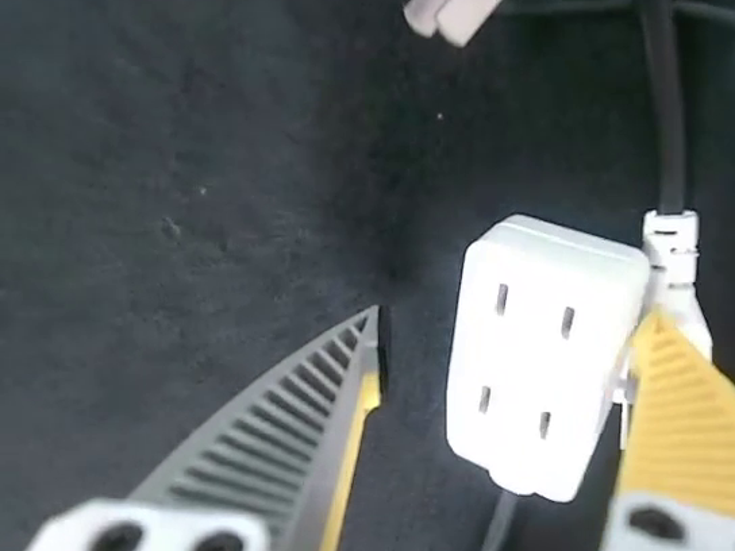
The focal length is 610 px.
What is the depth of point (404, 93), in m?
0.116
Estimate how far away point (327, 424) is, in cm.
9.5
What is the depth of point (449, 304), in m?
0.132
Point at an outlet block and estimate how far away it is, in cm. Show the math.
Position in the image: (547, 353)
Edges: (494, 483), (568, 229)
Size in the image = sqrt((568 - 494)**2 + (483 - 229)**2) = 265 px
Real size ~ 5.2 cm
Depth = focal length * real size / size in the image = 610 * 5.2 / 265 = 12.0 cm
